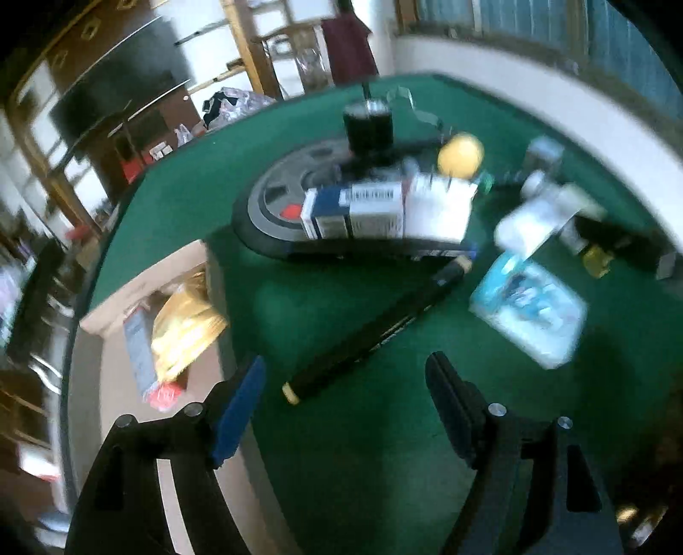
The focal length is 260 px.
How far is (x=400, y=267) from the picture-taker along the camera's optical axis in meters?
0.189

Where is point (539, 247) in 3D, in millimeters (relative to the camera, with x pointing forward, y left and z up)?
(172, -165, 36)

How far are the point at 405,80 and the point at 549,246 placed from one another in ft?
1.850

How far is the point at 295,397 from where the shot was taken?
0.482 ft

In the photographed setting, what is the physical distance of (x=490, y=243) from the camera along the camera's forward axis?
0.186 m

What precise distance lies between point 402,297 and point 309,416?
0.314 feet

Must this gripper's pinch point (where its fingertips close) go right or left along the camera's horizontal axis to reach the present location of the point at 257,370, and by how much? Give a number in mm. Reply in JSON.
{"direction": "left", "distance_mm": 34}

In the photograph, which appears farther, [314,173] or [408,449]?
[314,173]

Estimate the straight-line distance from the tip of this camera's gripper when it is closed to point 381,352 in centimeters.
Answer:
3.6

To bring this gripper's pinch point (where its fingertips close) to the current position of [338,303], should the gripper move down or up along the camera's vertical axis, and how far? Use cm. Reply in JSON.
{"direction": "up", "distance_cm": 2.6}

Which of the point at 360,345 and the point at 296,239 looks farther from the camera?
the point at 296,239

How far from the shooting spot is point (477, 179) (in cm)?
22.5

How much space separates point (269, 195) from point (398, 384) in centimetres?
23.0

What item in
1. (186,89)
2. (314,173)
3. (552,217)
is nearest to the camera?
(552,217)

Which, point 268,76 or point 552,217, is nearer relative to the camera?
point 552,217

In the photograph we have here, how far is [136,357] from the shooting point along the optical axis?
151 millimetres

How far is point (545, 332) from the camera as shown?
0.415ft

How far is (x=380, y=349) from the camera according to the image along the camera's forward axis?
159 mm

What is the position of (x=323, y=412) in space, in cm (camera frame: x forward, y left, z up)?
(14.3, 1.1, -7.2)

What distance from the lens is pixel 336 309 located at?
17.9cm

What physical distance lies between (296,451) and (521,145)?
426 mm

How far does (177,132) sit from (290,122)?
1561 millimetres

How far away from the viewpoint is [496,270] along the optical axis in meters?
0.150

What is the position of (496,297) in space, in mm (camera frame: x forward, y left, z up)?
(146, -97, -4)

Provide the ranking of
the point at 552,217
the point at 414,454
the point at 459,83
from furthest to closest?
the point at 459,83 → the point at 552,217 → the point at 414,454

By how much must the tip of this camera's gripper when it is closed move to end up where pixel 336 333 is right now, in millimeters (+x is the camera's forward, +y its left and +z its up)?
(39, 4, 7)
